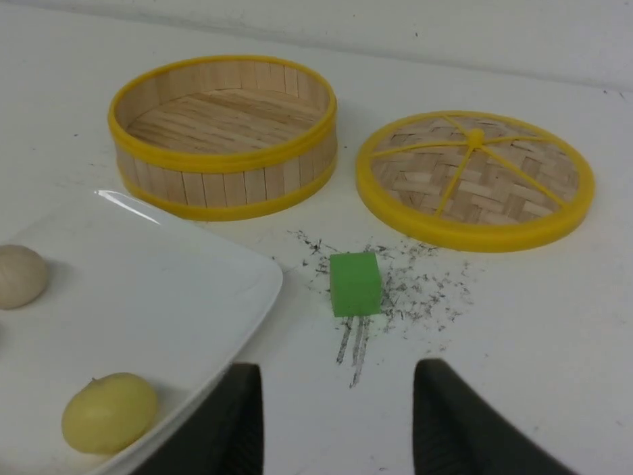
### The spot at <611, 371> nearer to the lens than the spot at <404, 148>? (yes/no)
yes

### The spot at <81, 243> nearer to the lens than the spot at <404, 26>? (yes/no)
yes

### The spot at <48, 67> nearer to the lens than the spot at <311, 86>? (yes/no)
no

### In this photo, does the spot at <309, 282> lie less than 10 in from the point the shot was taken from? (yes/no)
no

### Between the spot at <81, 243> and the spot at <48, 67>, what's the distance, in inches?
Around 16 in.

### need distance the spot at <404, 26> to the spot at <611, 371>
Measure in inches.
I get 21 in.

